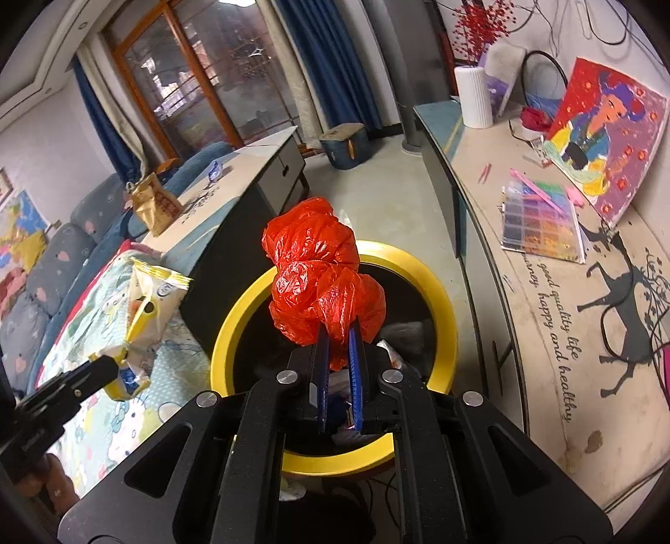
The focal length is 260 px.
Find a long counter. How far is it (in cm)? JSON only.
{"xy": [545, 293], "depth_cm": 25.2}
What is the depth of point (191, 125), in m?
2.08
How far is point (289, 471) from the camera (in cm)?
16.0
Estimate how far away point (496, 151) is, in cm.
49.8
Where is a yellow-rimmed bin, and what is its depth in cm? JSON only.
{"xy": [436, 285], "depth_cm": 23.7}
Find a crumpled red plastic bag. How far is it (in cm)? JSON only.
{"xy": [320, 280], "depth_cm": 12.1}
